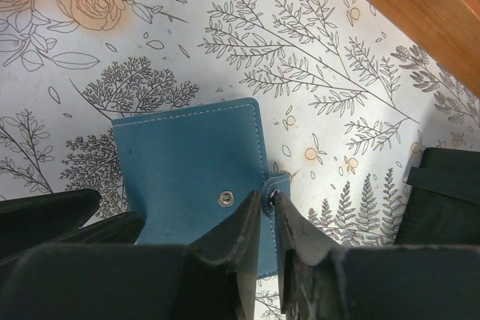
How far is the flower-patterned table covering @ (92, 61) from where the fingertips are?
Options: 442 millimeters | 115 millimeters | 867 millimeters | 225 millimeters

115 millimeters

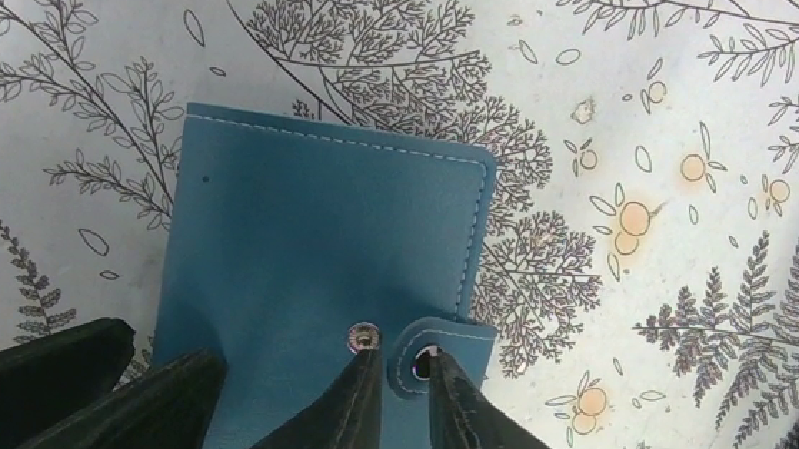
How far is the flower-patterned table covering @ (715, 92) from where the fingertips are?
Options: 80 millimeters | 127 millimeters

127 millimeters

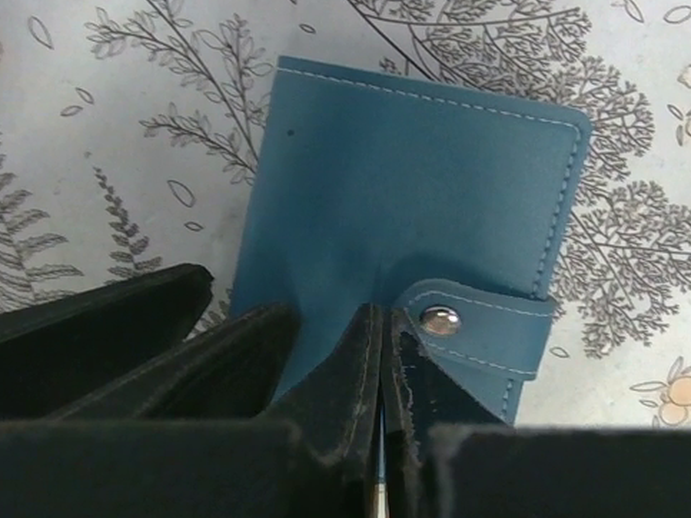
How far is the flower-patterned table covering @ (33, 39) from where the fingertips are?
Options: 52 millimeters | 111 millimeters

111 millimeters

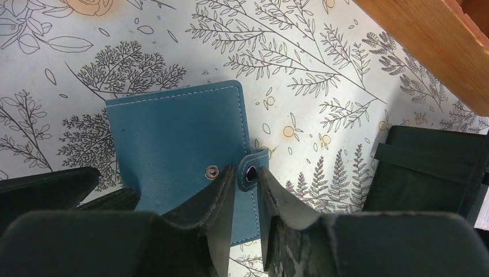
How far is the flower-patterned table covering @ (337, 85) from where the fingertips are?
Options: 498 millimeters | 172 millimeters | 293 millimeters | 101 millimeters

101 millimeters

